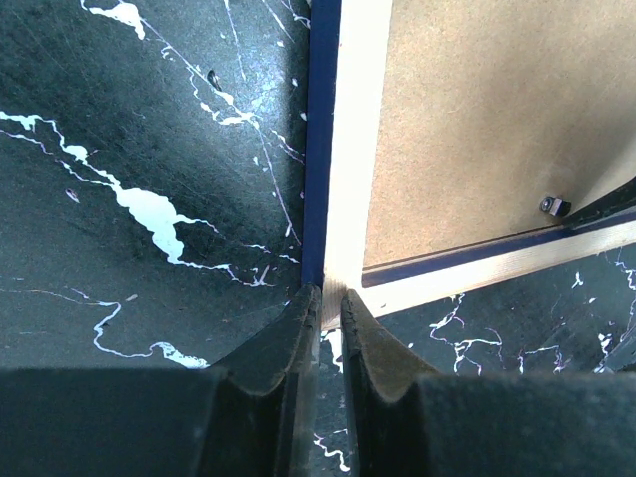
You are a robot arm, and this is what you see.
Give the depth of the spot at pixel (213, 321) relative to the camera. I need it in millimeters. 154 mm
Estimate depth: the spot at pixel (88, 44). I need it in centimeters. 10.2 cm
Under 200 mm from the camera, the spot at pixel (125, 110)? yep
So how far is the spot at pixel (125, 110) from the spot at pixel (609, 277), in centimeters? 29.6 cm
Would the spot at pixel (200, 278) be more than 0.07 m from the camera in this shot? yep
